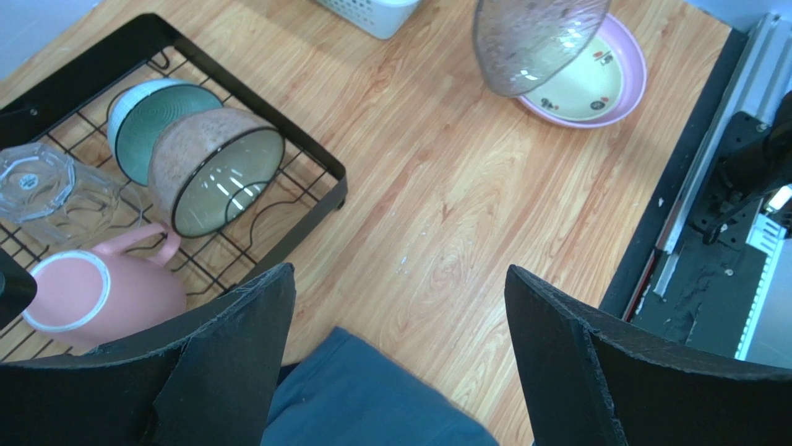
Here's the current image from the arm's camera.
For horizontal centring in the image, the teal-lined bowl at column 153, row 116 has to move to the right.
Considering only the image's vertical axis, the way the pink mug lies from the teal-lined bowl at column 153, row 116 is down.
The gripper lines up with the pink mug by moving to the left.
